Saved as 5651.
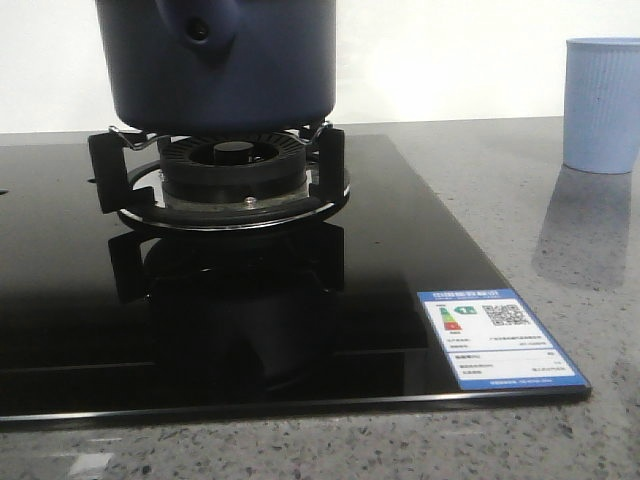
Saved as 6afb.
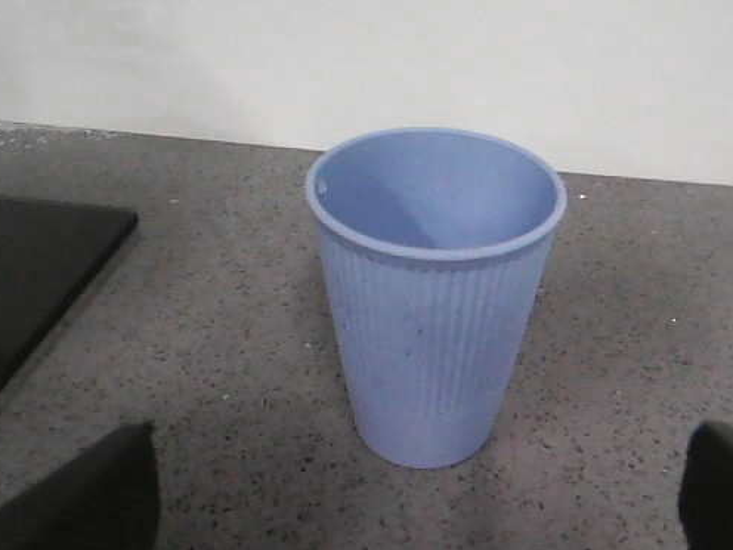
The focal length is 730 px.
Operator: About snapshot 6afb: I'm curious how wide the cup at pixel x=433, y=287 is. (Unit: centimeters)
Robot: about 6.9 centimetres
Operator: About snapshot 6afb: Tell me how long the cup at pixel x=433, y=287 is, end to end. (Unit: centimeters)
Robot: about 11.7 centimetres
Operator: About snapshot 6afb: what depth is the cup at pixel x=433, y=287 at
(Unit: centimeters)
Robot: about 20.5 centimetres
